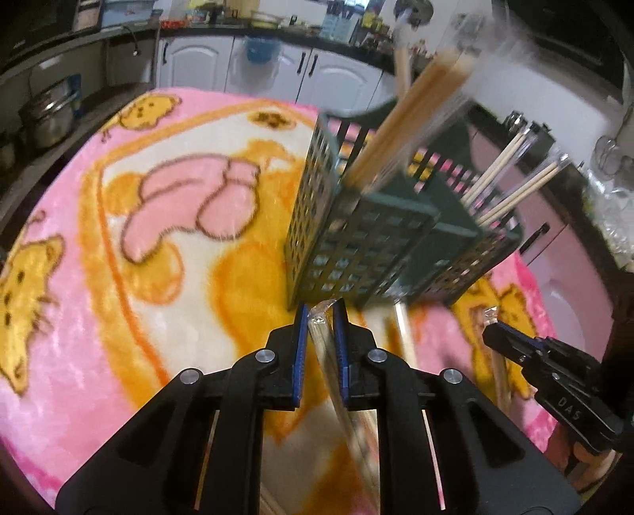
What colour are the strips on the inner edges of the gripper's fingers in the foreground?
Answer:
Blue
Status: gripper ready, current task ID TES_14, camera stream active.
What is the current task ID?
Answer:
TES_14
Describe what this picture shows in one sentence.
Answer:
A black gripper reaches toward a dark green basket holding bundles of thin sticks, on a colourful cartoon-patterned cloth in a kitchen.
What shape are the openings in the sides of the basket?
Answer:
They are mostly small and rectangular.
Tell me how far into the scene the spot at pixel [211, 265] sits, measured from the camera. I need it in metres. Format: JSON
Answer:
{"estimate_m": 0.182}
